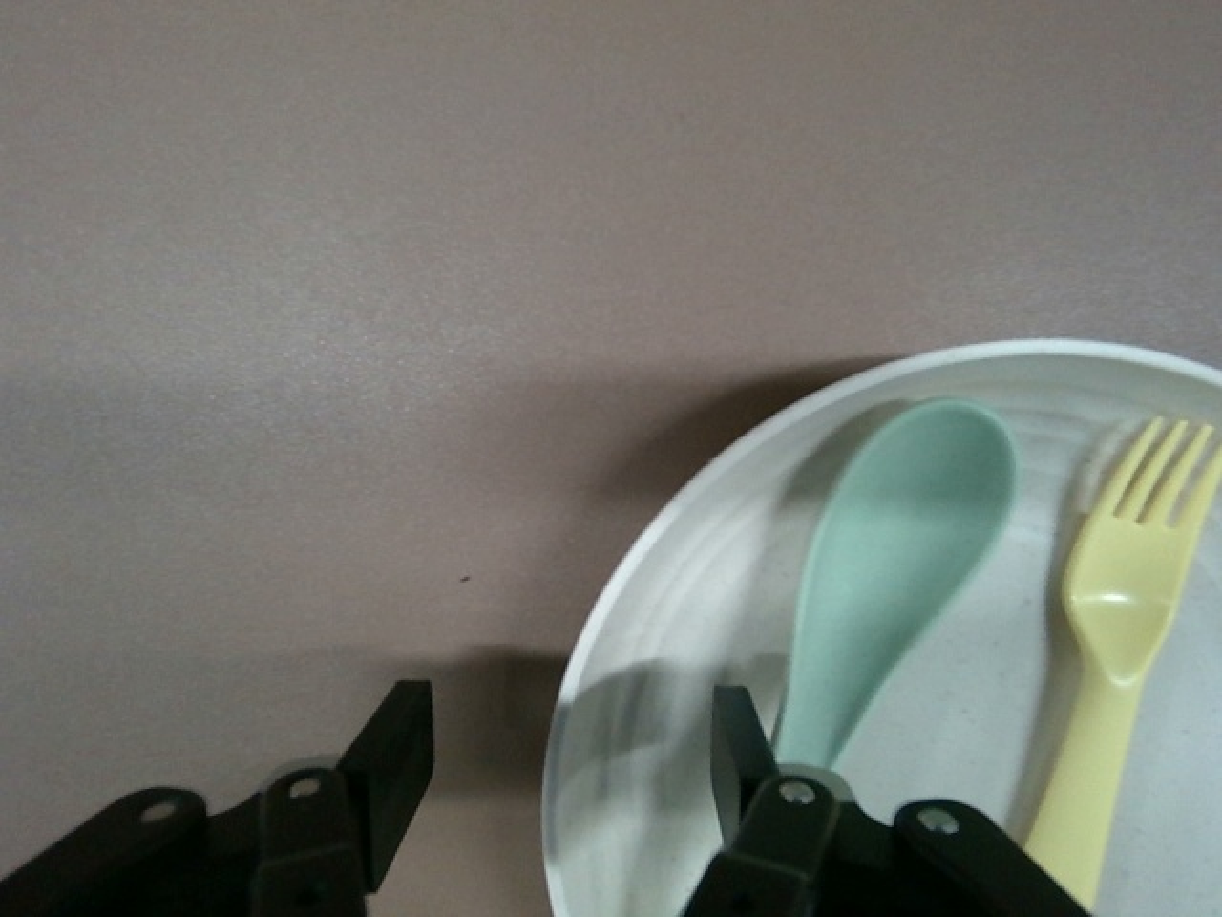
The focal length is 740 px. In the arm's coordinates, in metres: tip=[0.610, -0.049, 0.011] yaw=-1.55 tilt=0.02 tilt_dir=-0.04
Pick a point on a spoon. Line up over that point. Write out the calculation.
Spoon: pixel (898, 537)
Where the gripper would land: (570, 744)
Gap right in the picture ≈ 0.074 m
Gap up in the picture ≈ 0.044 m
Picture right, in the arm's axes = (cos(yaw), sin(yaw)) = (cos(-1.55), sin(-1.55)) = (0.021, -1.000)
Picture up, in the arm's axes = (-sin(yaw), cos(yaw)) = (1.000, 0.021)
Move = gap right × picture right + gap up × picture up = 0.074 × (0.021, -1.000) + 0.044 × (1.000, 0.021) = (0.046, -0.073) m
Target = tip + move = (0.610, -0.049) + (0.046, -0.073) = (0.656, -0.122) m
Distance to move = √(0.046² + (-0.073)²) = 0.086 m
Lined up to begin with (within 0.02 m)? 0.086 ≥ 0.02, so no
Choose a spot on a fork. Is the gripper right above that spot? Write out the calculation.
Fork: pixel (1127, 575)
Where the gripper would land: (570, 744)
Gap right in the picture ≈ 0.128 m
Gap up in the picture ≈ 0.034 m
Picture right, in the arm's axes = (cos(yaw), sin(yaw)) = (cos(-1.55), sin(-1.55)) = (0.021, -1.000)
Picture up, in the arm's axes = (-sin(yaw), cos(yaw)) = (1.000, 0.021)
Move = gap right × picture right + gap up × picture up = 0.128 × (0.021, -1.000) + 0.034 × (1.000, 0.021) = (0.037, -0.127) m
Target = tip + move = (0.610, -0.049) + (0.037, -0.127) = (0.647, -0.176) m
Distance to move = √(0.037² + (-0.127)²) = 0.132 m
Lined up (within 0.02 m)? 0.132 ≥ 0.02, so no
